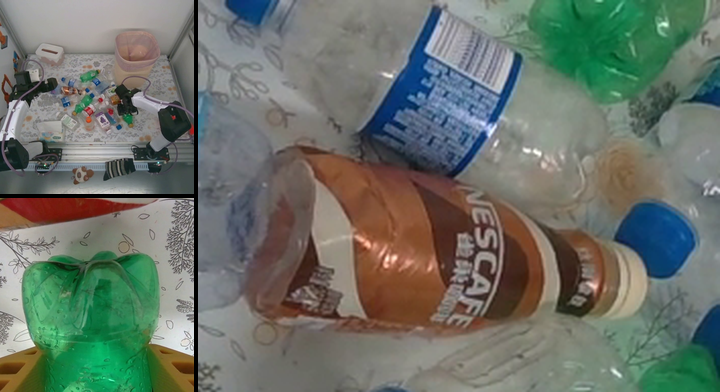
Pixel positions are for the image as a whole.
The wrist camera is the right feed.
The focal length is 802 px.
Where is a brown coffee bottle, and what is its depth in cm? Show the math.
Position in the image: (442, 262)
Endpoints: (438, 330), (457, 183)
Apparent span = √((457 − 438)² + (330 − 183)²) = 148 px
Real span ≈ 5.1 cm
Depth = focal length × real span ÷ apparent span = 802 × 5.1 ÷ 148 = 27.6 cm
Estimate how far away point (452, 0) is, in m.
0.380
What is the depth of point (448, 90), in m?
0.299
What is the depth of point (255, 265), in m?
0.249
